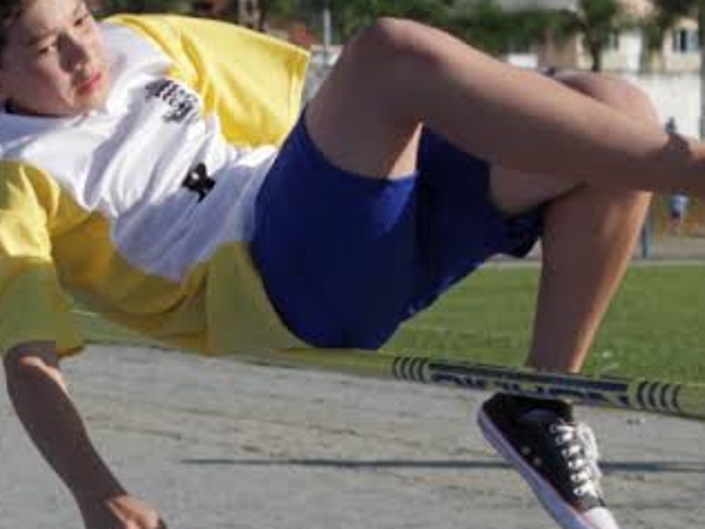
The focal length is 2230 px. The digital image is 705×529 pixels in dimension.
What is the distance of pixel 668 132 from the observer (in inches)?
148

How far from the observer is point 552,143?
12.2 feet

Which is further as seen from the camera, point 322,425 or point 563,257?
point 322,425

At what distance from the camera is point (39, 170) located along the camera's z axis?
4.21 metres

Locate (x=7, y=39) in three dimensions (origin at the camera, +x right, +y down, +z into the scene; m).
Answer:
(-0.66, -0.43, 4.25)

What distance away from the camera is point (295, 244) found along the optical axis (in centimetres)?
418

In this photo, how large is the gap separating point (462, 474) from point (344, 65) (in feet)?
23.5

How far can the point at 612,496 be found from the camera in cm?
1004

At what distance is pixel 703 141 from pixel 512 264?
30.9 metres

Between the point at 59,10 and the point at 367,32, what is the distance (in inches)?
27.1

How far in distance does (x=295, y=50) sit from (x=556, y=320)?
92 cm

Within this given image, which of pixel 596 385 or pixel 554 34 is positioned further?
pixel 554 34

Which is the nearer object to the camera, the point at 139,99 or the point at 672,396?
the point at 672,396

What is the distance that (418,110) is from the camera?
12.5 feet

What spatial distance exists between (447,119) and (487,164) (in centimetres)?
53

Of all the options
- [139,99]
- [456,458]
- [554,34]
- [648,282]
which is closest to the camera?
[139,99]

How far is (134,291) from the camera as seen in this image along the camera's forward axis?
4450 mm

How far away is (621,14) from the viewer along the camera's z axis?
76194mm

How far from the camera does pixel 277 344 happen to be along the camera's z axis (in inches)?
172

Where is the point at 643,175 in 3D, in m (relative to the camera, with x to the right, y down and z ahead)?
(0.48, -0.15, 3.75)

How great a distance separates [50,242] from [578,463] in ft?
3.67

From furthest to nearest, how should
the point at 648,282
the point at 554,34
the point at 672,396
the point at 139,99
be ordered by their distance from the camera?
1. the point at 554,34
2. the point at 648,282
3. the point at 139,99
4. the point at 672,396

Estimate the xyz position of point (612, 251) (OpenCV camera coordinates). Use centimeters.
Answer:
(48, -2, 419)
